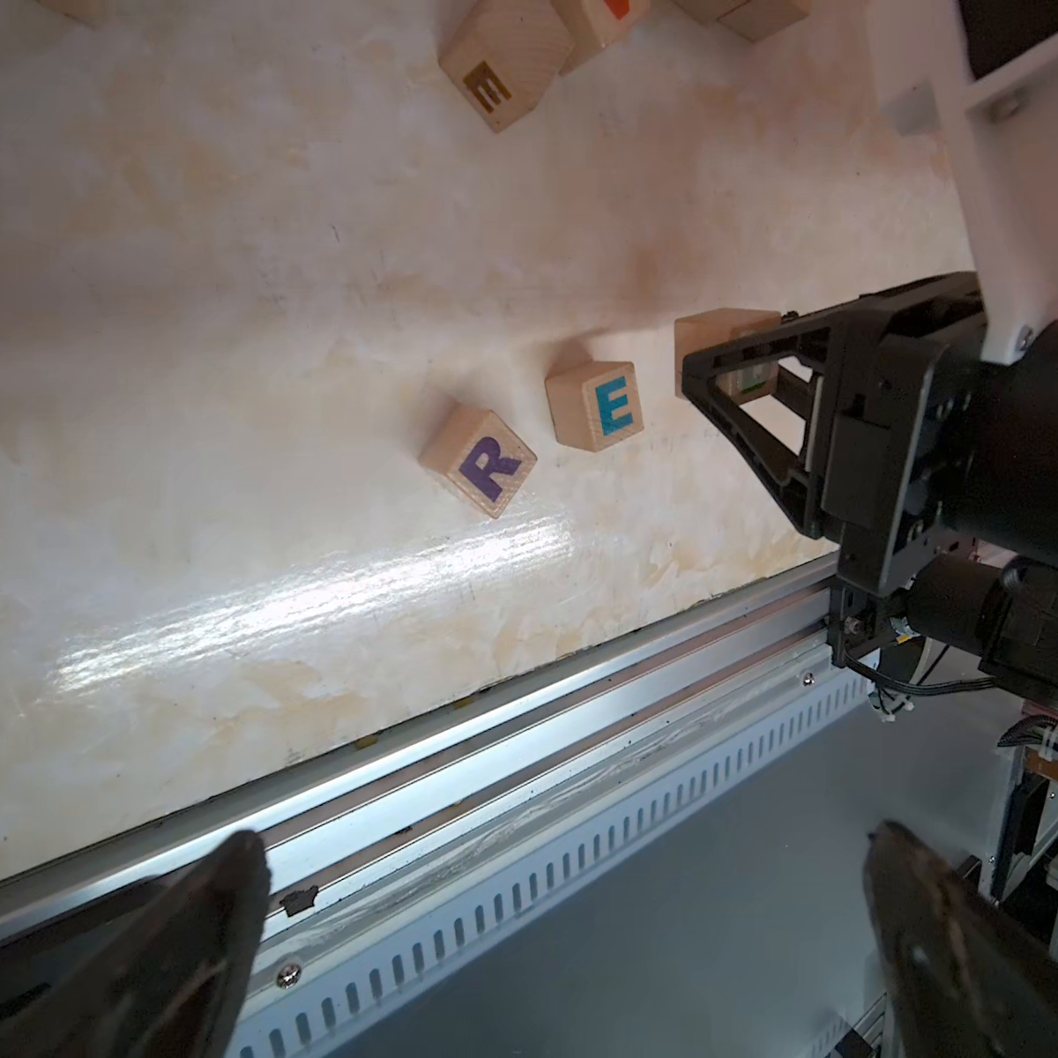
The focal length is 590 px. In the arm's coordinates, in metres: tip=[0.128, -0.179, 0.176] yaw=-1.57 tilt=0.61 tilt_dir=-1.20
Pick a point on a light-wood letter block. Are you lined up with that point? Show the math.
Light-wood letter block: at (476, 453)
Going straight down, the gripper lands at: (325, 564)
Offset right in the image: about 0.051 m
Offset up in the image: about 0.039 m
Image right, in the arm's axes = (cos(yaw), sin(yaw)) = (cos(-1.57), sin(-1.57)) = (0.001, -1.000)
Image up, in the arm's axes = (-sin(yaw), cos(yaw)) = (1.000, 0.001)
Move = offset right * image right + offset up * image up = 0.051 * (0.001, -1.000) + 0.039 * (1.000, 0.001) = (0.039, -0.051) m
Goal = tip + move = (0.128, -0.179) + (0.039, -0.051) = (0.167, -0.230) m
Length of the move = sqrt(0.039^2 + (-0.051)^2) = 0.064 m
Lined up (within 0.02 m)? 0.064 >= 0.02, so no
